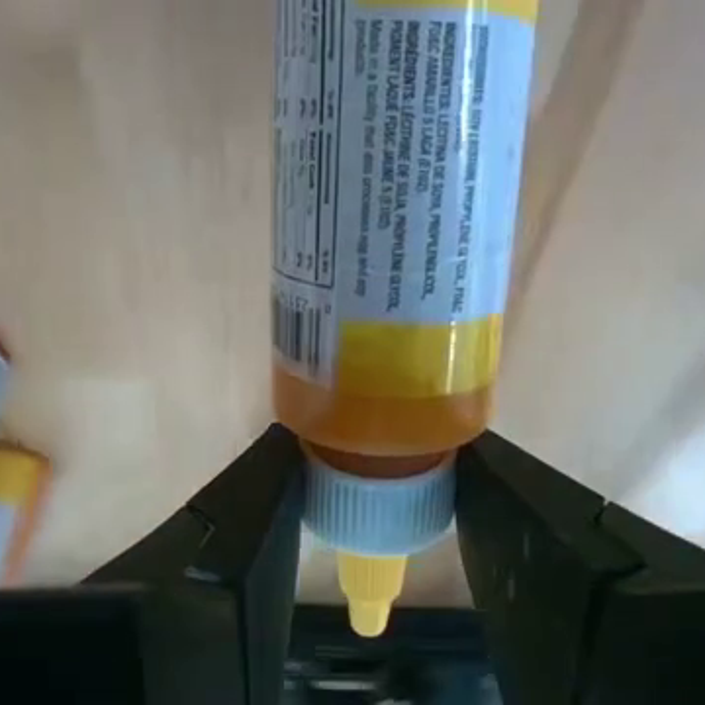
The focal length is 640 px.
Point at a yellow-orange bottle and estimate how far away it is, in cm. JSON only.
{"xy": [402, 71], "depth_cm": 7.0}
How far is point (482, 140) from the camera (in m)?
0.074
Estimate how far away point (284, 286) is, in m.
0.086
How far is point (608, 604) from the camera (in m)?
0.061
